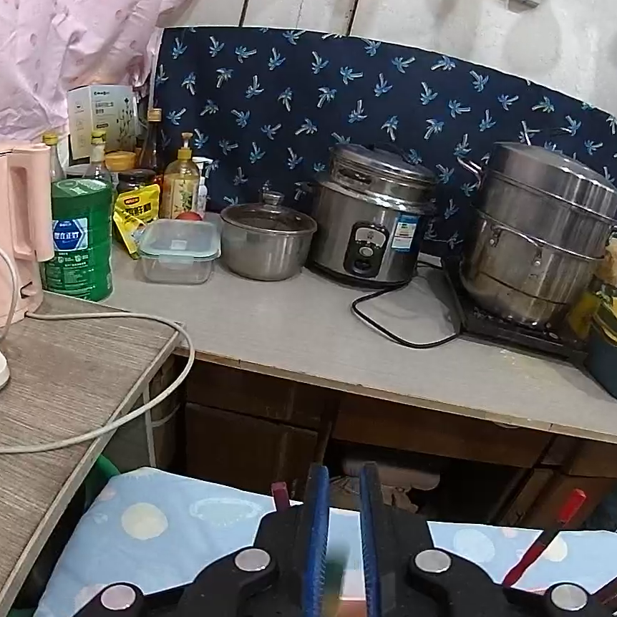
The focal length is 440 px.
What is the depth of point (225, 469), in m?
0.87
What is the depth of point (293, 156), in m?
1.01
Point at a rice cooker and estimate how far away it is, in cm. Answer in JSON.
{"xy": [372, 207], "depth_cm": 78.1}
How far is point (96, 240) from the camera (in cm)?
57.4
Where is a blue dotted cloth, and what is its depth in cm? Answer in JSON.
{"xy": [154, 527], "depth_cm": 38.4}
